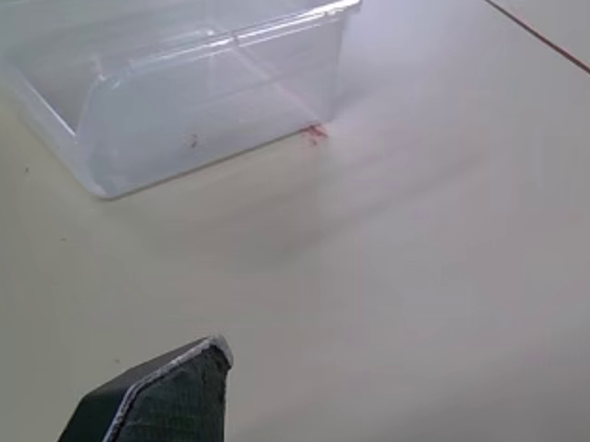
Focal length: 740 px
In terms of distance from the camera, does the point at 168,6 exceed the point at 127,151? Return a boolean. True
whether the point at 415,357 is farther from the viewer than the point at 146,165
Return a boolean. False
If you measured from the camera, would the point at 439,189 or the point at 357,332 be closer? Looks like the point at 357,332.
